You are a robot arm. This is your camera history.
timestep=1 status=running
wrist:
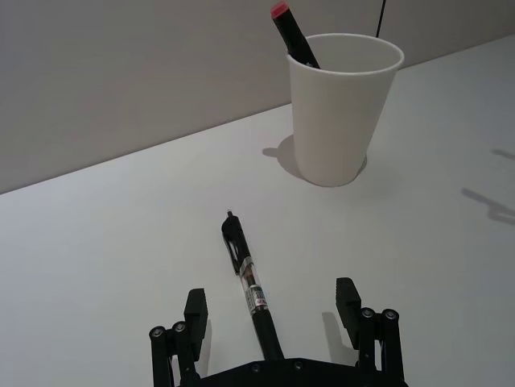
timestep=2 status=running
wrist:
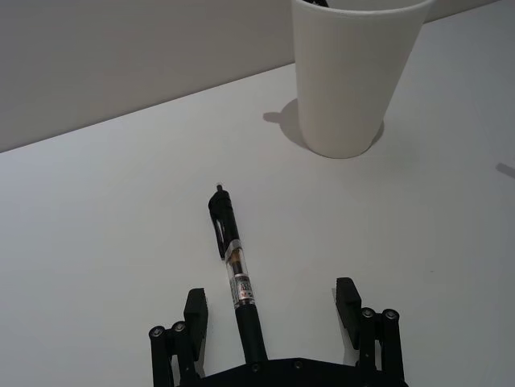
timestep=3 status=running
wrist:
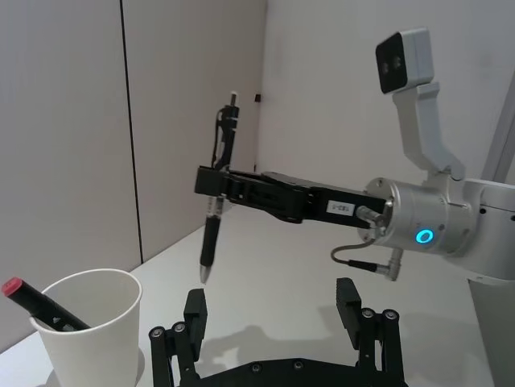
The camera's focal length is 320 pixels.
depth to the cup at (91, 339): 25.1cm.
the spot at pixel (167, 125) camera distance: 52.2cm.
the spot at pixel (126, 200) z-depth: 47.7cm.
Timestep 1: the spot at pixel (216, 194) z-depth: 29.3cm.
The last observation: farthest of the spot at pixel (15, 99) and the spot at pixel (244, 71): The spot at pixel (244, 71).
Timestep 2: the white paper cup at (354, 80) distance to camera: 19.6cm.
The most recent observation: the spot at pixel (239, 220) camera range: 72.9cm.
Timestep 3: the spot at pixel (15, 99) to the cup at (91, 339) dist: 24.9cm.
